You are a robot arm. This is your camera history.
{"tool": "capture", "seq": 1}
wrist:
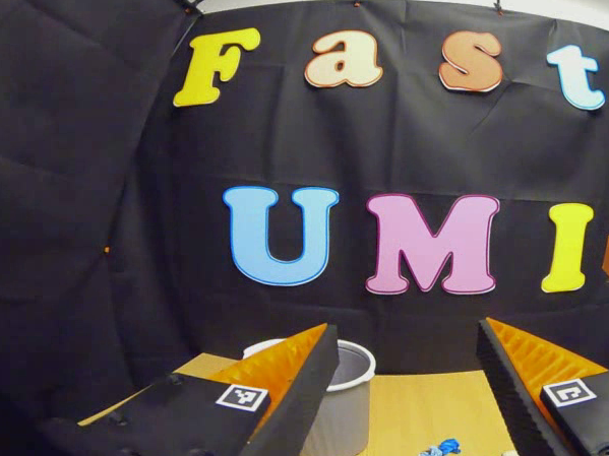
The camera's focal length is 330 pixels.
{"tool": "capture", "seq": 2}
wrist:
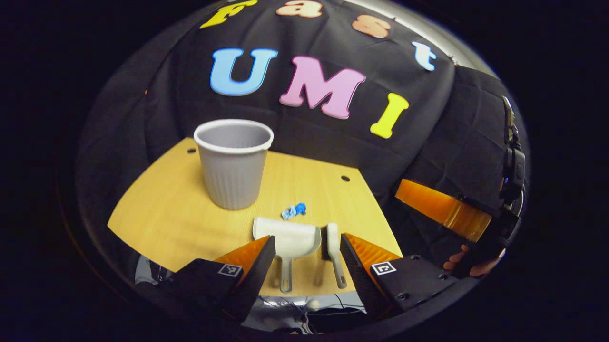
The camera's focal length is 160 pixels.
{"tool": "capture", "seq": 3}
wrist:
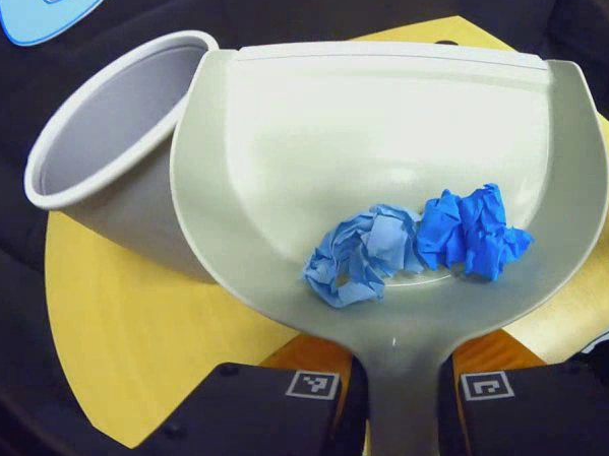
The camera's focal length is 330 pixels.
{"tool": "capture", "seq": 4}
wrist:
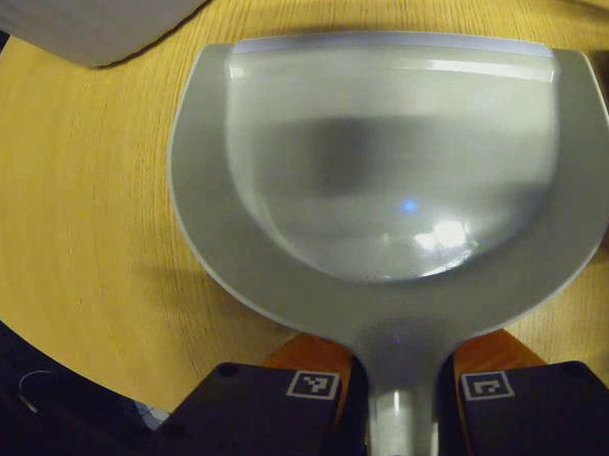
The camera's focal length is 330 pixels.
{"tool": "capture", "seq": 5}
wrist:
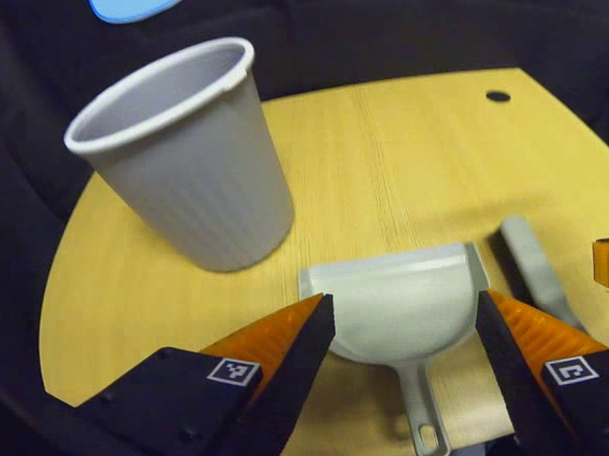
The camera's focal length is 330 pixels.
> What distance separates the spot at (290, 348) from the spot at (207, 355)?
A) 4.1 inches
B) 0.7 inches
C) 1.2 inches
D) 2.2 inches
C)
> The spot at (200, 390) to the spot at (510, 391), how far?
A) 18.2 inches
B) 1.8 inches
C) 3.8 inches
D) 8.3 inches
C)
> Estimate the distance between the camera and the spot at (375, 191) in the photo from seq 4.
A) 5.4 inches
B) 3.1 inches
A)
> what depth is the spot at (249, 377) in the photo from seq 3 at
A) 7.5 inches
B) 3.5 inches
B)
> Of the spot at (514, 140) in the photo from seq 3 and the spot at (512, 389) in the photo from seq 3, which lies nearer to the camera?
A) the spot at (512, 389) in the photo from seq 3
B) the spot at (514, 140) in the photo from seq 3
A)
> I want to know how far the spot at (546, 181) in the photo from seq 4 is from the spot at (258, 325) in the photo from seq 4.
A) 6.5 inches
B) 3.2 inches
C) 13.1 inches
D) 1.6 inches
A)
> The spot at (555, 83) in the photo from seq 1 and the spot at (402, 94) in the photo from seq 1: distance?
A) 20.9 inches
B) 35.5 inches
A)
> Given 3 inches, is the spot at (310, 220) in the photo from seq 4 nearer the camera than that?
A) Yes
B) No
B)
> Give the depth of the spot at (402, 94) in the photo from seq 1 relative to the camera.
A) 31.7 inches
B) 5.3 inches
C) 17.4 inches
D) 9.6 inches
A)
